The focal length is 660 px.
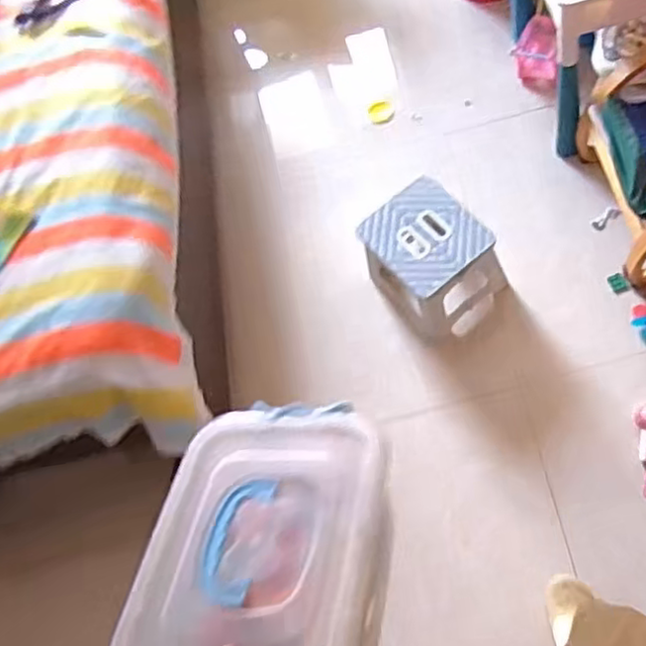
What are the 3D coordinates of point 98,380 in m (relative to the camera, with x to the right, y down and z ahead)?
(-0.377, 0.104, 1.278)

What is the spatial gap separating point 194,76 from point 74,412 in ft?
3.271

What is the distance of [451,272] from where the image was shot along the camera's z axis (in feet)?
4.637

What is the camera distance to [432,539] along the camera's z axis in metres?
1.448

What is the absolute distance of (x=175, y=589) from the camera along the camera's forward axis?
582 millimetres

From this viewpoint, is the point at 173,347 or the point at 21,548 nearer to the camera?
the point at 173,347

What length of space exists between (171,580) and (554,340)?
114.5 centimetres

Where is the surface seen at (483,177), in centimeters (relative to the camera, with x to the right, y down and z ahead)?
(45.4, -40.4, 179.0)

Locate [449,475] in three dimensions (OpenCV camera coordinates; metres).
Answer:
(0.297, 0.353, 1.481)

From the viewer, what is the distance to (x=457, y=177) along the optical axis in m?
1.831

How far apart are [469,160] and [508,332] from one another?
1.805 feet

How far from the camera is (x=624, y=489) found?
132.6 cm

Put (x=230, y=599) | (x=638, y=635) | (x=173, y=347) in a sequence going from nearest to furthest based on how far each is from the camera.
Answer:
(x=230, y=599)
(x=638, y=635)
(x=173, y=347)

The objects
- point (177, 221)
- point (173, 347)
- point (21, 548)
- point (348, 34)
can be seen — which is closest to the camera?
point (173, 347)

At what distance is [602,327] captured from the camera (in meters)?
1.519

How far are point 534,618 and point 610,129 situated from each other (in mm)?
1078

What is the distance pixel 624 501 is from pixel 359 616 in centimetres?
101.2

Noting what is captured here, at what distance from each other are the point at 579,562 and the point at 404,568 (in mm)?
382

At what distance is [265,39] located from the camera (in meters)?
2.730

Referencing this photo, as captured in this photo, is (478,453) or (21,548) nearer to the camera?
(478,453)

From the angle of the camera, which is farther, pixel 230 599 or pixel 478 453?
pixel 478 453

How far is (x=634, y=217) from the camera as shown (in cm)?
136.2

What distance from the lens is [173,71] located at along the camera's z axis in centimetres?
170.2
